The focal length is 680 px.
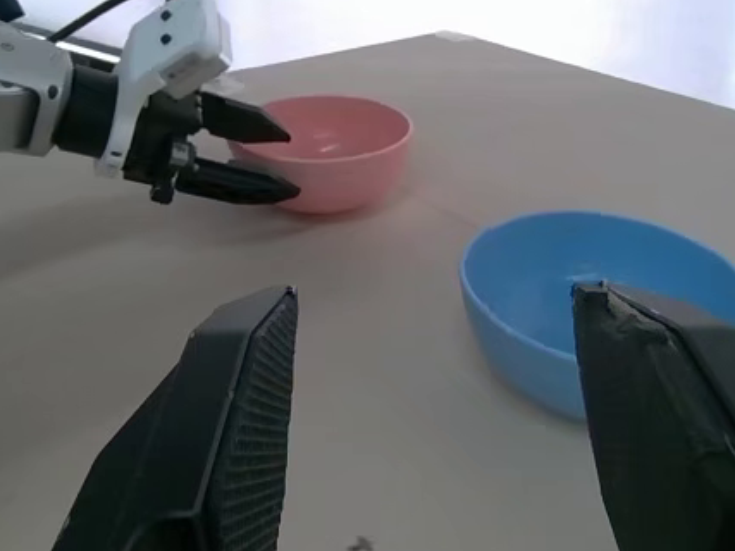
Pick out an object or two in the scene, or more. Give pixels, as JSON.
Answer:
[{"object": "blue bowl", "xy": [529, 295]}, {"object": "pink bowl", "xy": [338, 150]}]

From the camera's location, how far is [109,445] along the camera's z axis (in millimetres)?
68

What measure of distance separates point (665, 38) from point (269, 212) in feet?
2.202

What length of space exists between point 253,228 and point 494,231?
17.3 cm

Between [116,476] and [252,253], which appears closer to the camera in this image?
[116,476]

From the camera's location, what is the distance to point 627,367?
7.9 centimetres

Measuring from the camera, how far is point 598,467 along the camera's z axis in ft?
0.294

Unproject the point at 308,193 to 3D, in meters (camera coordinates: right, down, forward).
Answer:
(-0.038, -0.054, 0.441)

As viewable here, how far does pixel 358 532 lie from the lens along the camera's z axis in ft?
0.814

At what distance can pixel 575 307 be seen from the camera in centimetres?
10.1

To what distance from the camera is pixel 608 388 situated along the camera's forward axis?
0.283 ft

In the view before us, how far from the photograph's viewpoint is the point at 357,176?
436 mm

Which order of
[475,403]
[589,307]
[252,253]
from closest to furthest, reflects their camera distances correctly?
[589,307]
[475,403]
[252,253]

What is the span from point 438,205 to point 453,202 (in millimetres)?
12

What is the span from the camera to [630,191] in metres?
0.493

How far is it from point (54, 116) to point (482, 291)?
0.235 metres

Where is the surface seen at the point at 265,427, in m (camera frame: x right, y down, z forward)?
(-0.012, 0.017, 0.078)

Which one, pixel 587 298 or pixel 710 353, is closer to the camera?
pixel 710 353
